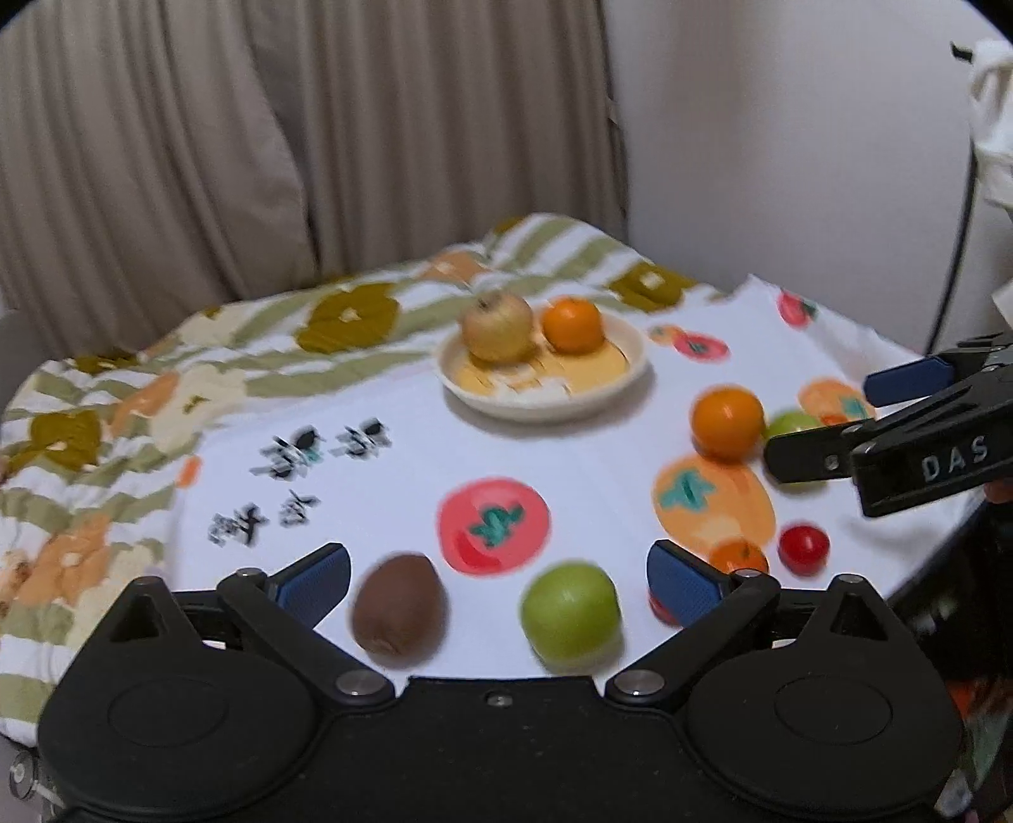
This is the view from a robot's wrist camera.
Which is nearer to us in this shot, the cream plate or the brown kiwi? brown kiwi
Estimate the camera's range to the orange located at (571,324). (in metres) 0.440
How much jaw opening does the green fruit located at (571,615) require? (in metres) 0.048
how wide the orange located at (571,324) is? (in metres) 0.061
what is distance of the green fruit located at (571,615) to the camera
(in metres) 0.205
